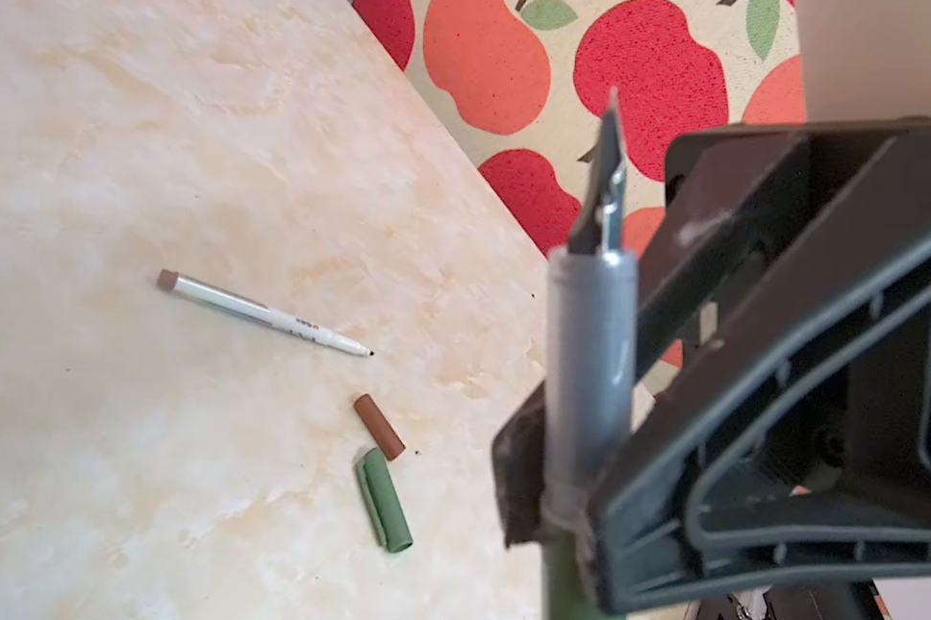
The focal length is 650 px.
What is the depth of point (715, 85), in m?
0.663
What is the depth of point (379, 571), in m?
0.349
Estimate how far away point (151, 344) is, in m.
0.334
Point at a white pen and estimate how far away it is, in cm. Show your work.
Position in the image: (234, 304)
Edge pixels: (158, 276), (372, 353)
Size in pixels = sqrt((372 - 158)^2 + (353 - 276)^2) = 227 px
Physical size ≈ 12.9 cm
Distance = focal length * physical size / size in pixels = 650 * 12.9 / 227 = 36.9 cm
